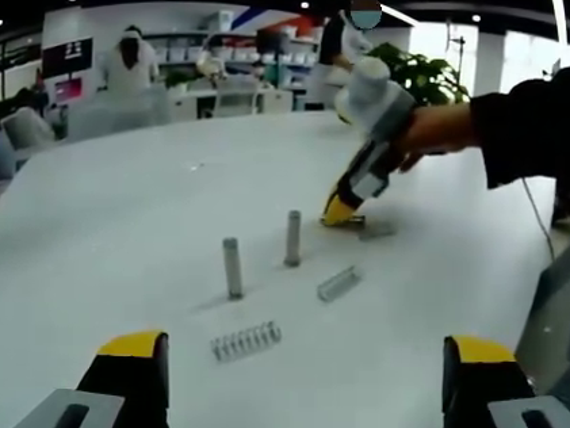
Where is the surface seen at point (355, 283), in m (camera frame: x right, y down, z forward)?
(0.068, 0.068, 0.268)

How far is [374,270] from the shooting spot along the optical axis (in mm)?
287

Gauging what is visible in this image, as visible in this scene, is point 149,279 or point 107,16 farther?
point 107,16

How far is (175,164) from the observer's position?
0.583 m

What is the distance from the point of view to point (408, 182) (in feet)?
1.725

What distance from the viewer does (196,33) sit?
12.006ft

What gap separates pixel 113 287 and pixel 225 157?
17.19 inches

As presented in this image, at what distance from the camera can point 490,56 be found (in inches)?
129.54

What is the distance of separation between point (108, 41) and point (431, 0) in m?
5.005

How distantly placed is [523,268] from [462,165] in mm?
483

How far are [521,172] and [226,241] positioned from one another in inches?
12.01

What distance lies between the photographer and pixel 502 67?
10.482ft

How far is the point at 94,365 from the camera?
0.239 ft

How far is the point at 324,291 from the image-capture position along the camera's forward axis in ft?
0.841

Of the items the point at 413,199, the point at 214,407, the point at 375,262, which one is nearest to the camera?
the point at 214,407

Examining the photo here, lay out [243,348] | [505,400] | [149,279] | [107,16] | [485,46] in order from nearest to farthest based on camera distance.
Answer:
[505,400] < [243,348] < [149,279] < [107,16] < [485,46]

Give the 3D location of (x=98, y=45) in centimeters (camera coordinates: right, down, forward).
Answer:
(-275.6, -233.1, 292.6)

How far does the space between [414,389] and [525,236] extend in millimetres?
358

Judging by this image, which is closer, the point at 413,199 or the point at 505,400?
the point at 505,400

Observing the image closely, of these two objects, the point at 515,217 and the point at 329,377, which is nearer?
the point at 329,377

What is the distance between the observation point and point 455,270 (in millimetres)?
280

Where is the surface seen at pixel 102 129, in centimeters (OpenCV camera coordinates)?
(-78.7, -34.5, 100.4)

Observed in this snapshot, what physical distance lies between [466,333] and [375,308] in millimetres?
89
